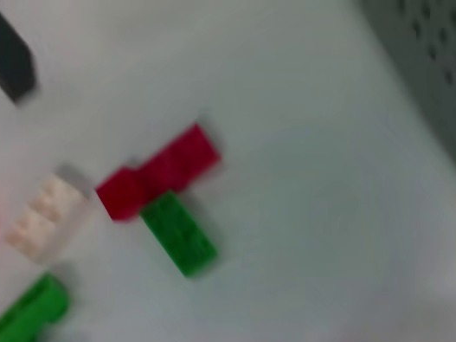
Edge to edge, how wide is the green block at (166, 216) (centimeters)? Return JSON.
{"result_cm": 1.6}
how wide the red block at (122, 194) is (centimeters)? Return JSON.
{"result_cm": 1.7}
Measure the straight-line distance from the red block at (122, 194) to the green block at (166, 216). Report lengths in centimeters. Return JSON.
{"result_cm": 2.0}
